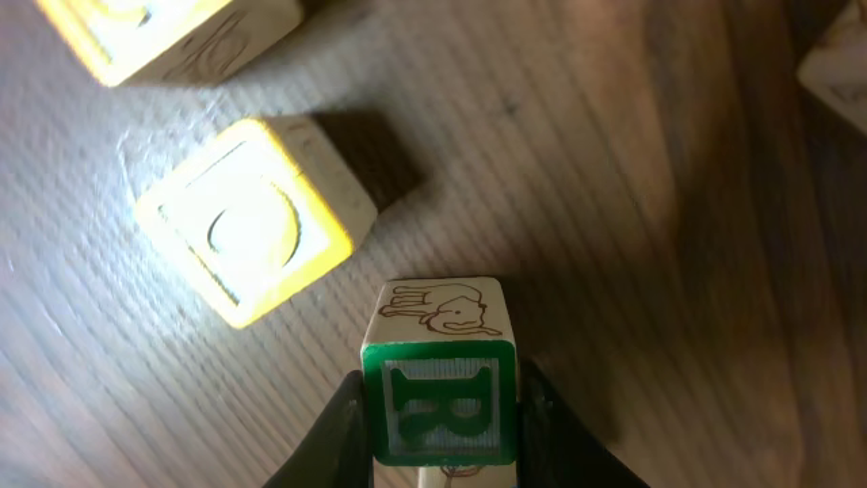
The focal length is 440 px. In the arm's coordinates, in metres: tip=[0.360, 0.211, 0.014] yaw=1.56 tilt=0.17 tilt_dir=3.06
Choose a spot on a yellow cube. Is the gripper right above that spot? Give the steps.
Yellow cube: pixel (258, 216)
Going straight down, the gripper lands at: (428, 403)
Error right in the picture ~ -0.030 m
Error up in the picture ~ 0.043 m
Picture right, in the arm's axes = (cos(yaw), sin(yaw)) = (cos(1.56), sin(1.56)) = (0.011, 1.000)
Picture up, in the arm's axes = (-sin(yaw), cos(yaw)) = (-1.000, 0.011)
Move = error right * picture right + error up * picture up = -0.030 * (0.011, 1.000) + 0.043 * (-1.000, 0.011) = (-0.043, -0.030) m
Goal = tip + move = (0.360, 0.211) + (-0.043, -0.030) = (0.317, 0.181) m
Length of the move = sqrt((-0.043)**2 + (-0.030)**2) = 0.052 m
Lined up (within 0.02 m)? 0.052 >= 0.02, so no
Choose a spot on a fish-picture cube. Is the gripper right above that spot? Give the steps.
Fish-picture cube: pixel (438, 347)
Going straight down, the gripper lands at: (428, 403)
Error right in the picture ~ 0.002 m
Error up in the picture ~ 0.018 m
Picture right, in the arm's axes = (cos(yaw), sin(yaw)) = (cos(1.56), sin(1.56)) = (0.011, 1.000)
Picture up, in the arm's axes = (-sin(yaw), cos(yaw)) = (-1.000, 0.011)
Move = error right * picture right + error up * picture up = 0.002 * (0.011, 1.000) + 0.018 * (-1.000, 0.011) = (-0.018, 0.002) m
Goal = tip + move = (0.360, 0.211) + (-0.018, 0.002) = (0.342, 0.213) m
Length of the move = sqrt((-0.018)**2 + 0.002**2) = 0.018 m
Lined up (within 0.02 m)? 0.018 < 0.02, so yes
